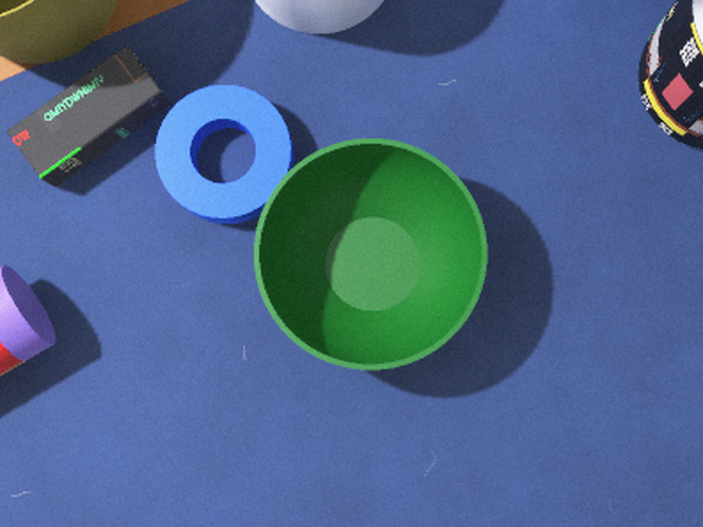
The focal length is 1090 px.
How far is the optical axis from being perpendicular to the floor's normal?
83 degrees.
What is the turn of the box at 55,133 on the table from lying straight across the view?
37 degrees.
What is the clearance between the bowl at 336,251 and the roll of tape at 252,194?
1.1 cm.
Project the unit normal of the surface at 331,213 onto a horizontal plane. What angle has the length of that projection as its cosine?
50 degrees.
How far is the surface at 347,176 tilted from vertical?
35 degrees.
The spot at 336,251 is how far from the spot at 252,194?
5.0 cm.
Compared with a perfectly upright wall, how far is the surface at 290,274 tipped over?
40 degrees.
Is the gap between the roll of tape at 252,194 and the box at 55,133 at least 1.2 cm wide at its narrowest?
No.
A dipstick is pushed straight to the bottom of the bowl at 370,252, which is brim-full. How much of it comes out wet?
4.4 cm.
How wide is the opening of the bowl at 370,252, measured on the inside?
10.0 cm.
